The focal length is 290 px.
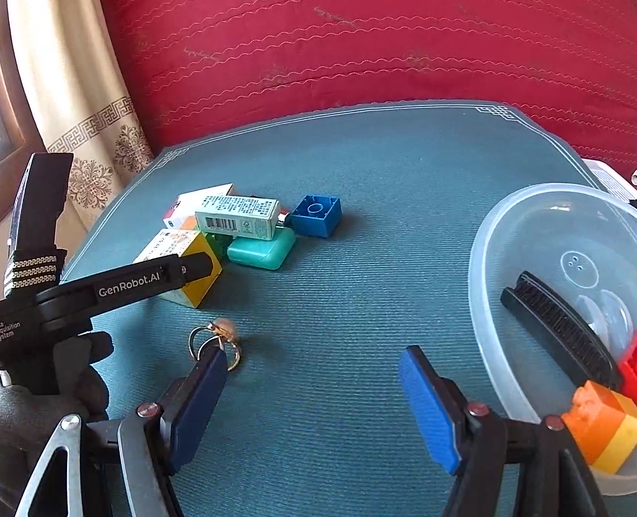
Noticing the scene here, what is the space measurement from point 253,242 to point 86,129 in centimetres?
56.0

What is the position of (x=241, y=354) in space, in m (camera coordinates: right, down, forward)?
(-0.049, 0.061, 0.175)

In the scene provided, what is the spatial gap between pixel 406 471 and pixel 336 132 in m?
0.425

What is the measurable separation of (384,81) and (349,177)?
389mm

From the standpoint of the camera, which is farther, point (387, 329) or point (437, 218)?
point (437, 218)

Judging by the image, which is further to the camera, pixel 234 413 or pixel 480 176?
pixel 480 176

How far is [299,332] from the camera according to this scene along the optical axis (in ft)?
0.587

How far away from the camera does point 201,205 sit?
0.713ft

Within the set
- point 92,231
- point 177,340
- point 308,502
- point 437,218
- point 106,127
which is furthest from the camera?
point 106,127

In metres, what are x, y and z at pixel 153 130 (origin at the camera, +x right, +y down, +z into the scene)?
(-0.427, -0.340, 0.624)

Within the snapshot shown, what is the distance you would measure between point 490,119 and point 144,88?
76.9cm

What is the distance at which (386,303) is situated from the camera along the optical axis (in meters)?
0.182

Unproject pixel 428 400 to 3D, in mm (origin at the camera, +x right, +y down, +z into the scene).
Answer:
(36, 45, 81)

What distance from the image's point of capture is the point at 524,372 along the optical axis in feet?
0.408

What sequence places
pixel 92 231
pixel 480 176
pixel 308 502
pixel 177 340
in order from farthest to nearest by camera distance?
pixel 92 231 → pixel 480 176 → pixel 177 340 → pixel 308 502

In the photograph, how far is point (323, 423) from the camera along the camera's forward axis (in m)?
0.134

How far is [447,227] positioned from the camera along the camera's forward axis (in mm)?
221

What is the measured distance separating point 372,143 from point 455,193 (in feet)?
0.509

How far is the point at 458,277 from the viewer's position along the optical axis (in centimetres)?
18.4

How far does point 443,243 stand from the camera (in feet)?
0.688

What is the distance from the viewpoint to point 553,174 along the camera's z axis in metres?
0.251

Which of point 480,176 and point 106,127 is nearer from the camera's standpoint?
point 480,176

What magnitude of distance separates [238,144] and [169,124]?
31.3cm
